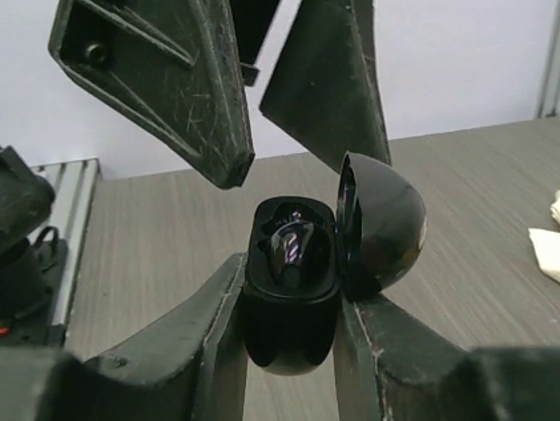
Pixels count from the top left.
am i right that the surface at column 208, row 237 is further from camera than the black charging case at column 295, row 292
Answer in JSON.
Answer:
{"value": true}
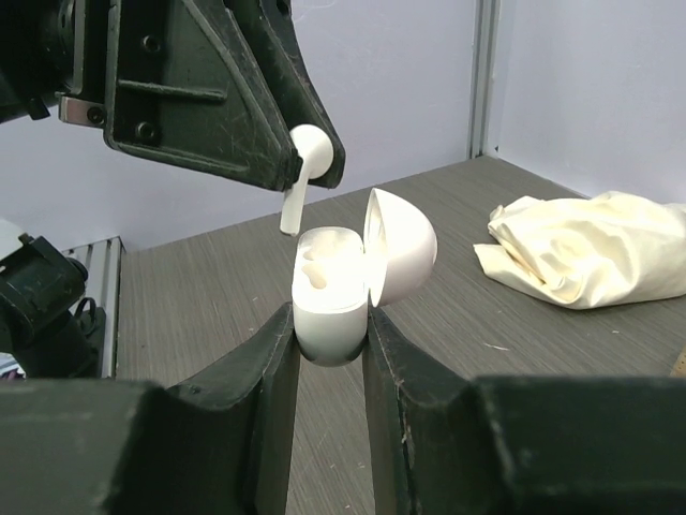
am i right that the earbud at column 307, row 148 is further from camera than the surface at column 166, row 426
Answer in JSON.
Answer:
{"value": true}
